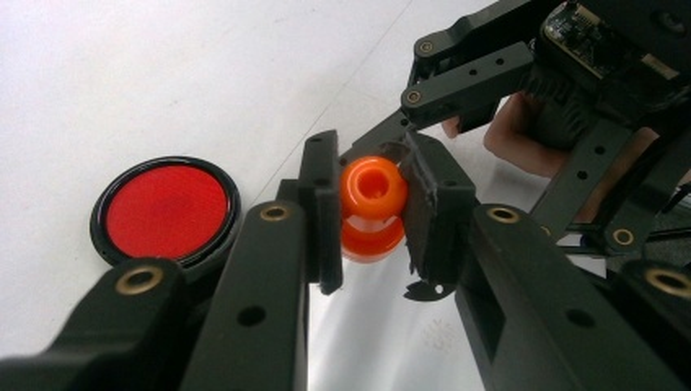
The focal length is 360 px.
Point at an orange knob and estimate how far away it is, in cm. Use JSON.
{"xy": [372, 183], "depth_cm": 10.6}
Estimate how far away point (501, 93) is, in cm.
14.1
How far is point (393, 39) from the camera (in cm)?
31.4
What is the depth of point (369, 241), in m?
0.110
